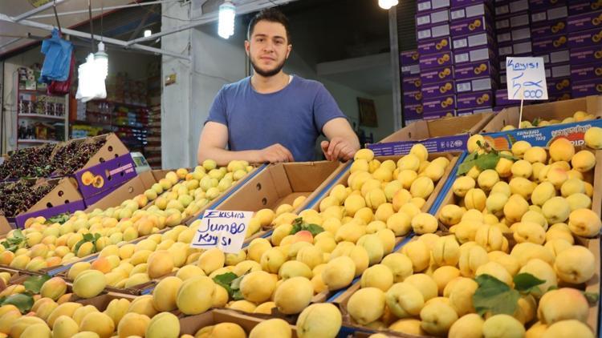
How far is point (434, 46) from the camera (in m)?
4.477
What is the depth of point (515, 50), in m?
4.578
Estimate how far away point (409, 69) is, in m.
5.172
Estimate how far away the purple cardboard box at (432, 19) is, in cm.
449.2
